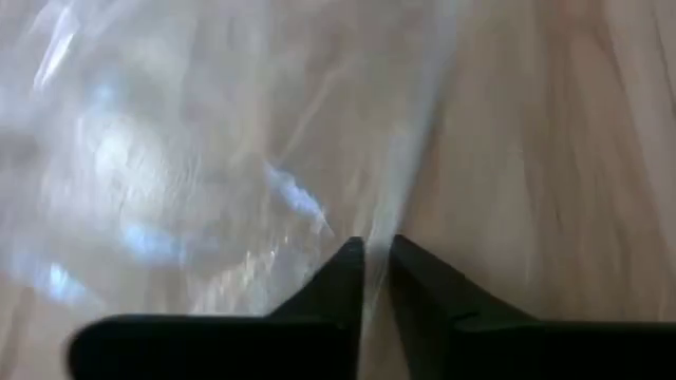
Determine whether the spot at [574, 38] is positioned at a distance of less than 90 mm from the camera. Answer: no
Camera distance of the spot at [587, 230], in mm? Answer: 100 mm
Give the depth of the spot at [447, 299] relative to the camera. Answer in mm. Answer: 65 mm
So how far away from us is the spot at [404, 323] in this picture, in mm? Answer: 87 mm
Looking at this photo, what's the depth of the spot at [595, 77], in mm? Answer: 111 mm
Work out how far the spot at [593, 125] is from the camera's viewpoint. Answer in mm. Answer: 107 mm
